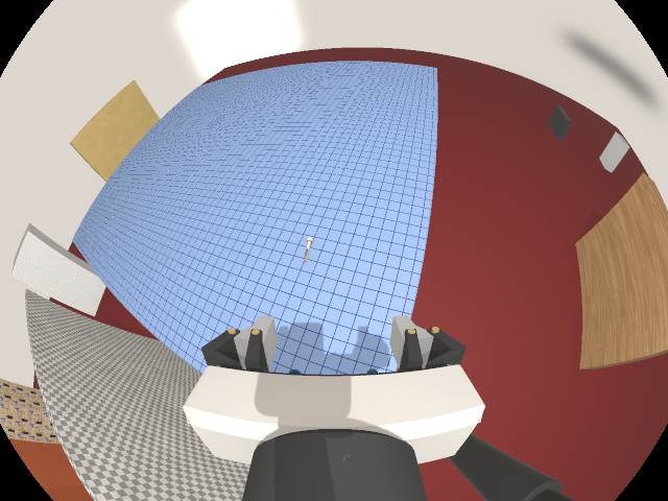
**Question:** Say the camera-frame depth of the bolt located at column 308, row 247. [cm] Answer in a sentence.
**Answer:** The bolt located at column 308, row 247 lies at roughly 31.8 cm from the camera.

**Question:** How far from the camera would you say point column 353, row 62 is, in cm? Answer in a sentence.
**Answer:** The estimated depth of point column 353, row 62 from the camera is 66.9 cm.

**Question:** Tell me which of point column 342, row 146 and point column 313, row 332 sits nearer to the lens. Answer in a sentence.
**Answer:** Between point column 313, row 332 and point column 342, row 146, the nearer to the camera turns out to be point column 313, row 332.

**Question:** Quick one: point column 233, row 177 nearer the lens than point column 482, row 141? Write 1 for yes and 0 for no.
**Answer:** 1

